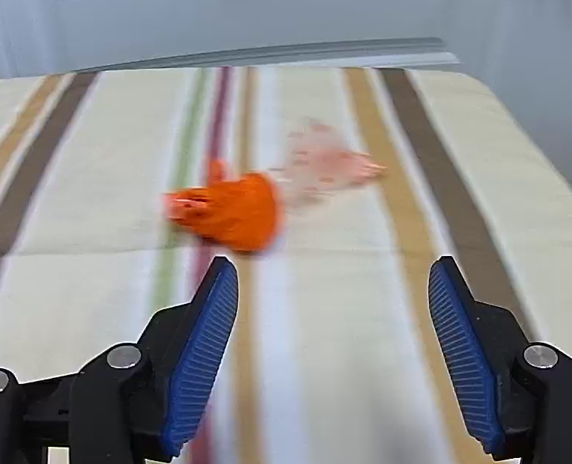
Can you tell if the point at (0, 169) is more than 500 mm away from the camera?
No.

What's farther from the viewpoint: the point at (541, 212) or the point at (60, 159)?
point at (60, 159)

How far does the camera sit from the point at (552, 156) (mm)? Roughly is fine. Leave out the unit.
638

